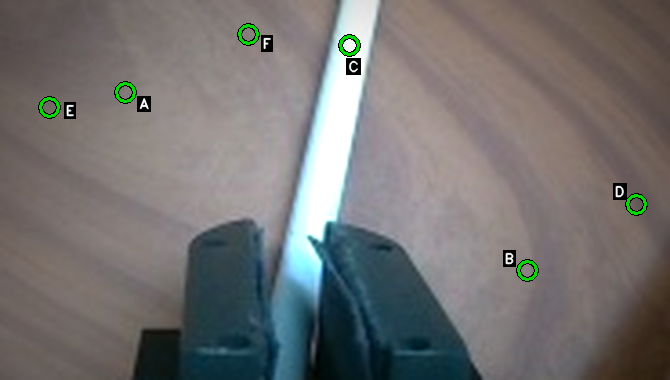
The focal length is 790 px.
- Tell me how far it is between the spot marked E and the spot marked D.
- 9.3 centimetres.
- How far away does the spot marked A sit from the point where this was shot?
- 11.6 centimetres.
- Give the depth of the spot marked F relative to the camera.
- 12.5 centimetres.
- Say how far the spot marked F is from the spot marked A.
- 2.2 centimetres.
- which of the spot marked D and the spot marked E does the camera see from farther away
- The spot marked D.
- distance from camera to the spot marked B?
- 12.5 centimetres.
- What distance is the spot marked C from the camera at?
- 12.9 centimetres.
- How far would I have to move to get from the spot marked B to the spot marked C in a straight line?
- 4.4 centimetres.
